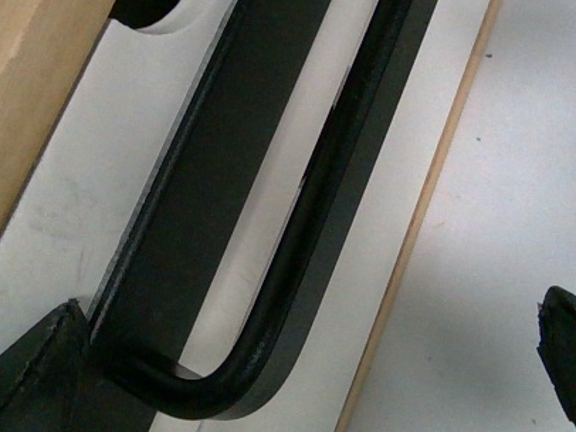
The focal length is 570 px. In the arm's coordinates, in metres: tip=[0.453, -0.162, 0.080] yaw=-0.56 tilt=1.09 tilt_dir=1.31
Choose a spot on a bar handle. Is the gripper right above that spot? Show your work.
Bar handle: pixel (217, 388)
Going straight down, the gripper lands at: (293, 295)
Gap right in the image ≈ -0.012 m
Gap up in the image ≈ -0.016 m
Image right, in the arm's axes = (cos(yaw), sin(yaw)) = (cos(-0.56), sin(-0.56)) = (0.847, -0.531)
Image up, in the arm's axes = (-sin(yaw), cos(yaw)) = (0.531, 0.847)
Move = gap right × image right + gap up × image up = -0.012 × (0.847, -0.531) + (-0.016) × (0.531, 0.847) = (-0.019, -0.007) m
Target = tip + move = (0.453, -0.162) + (-0.019, -0.007) = (0.434, -0.169) m
Length of the move = √((-0.019)² + (-0.007)²) = 0.02025 m
Lined up (within 0.02 m)? 0.02025 ≥ 0.02, so no
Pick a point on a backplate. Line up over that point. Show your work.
Backplate: pixel (203, 255)
Going straight down, the gripper lands at: (293, 295)
Gap right in the image ≈ -0.020 m
Gap up in the image ≈ 0.012 m
Image right, in the arm's axes = (cos(yaw), sin(yaw)) = (cos(-0.56), sin(-0.56)) = (0.847, -0.531)
Image up, in the arm's axes = (-sin(yaw), cos(yaw)) = (0.531, 0.847)
Move = gap right × image right + gap up × image up = -0.020 × (0.847, -0.531) + 0.012 × (0.531, 0.847) = (-0.011, 0.021) m
Target = tip + move = (0.453, -0.162) + (-0.011, 0.021) = (0.442, -0.141) m
Length of the move = √((-0.011)² + 0.021²) = 0.024 m
Lined up before the move (within 0.02 m)? 0.024 ≥ 0.02, so no
